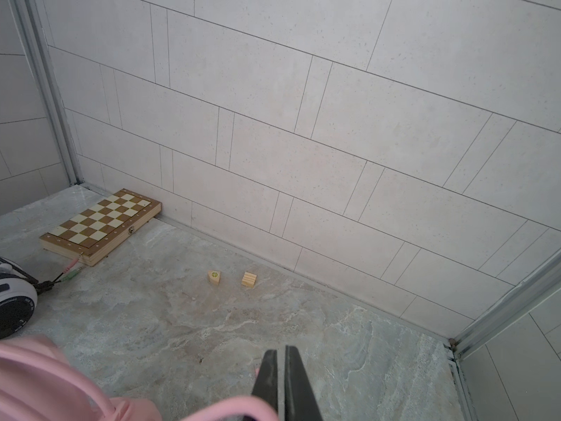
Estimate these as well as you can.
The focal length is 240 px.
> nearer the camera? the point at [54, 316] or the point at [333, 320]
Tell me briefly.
The closer one is the point at [54, 316].
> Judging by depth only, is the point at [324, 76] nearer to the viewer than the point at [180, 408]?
No.
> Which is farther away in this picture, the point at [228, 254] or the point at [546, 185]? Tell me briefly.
The point at [228, 254], by depth.
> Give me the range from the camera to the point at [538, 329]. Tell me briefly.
Estimated at 17.6 inches.
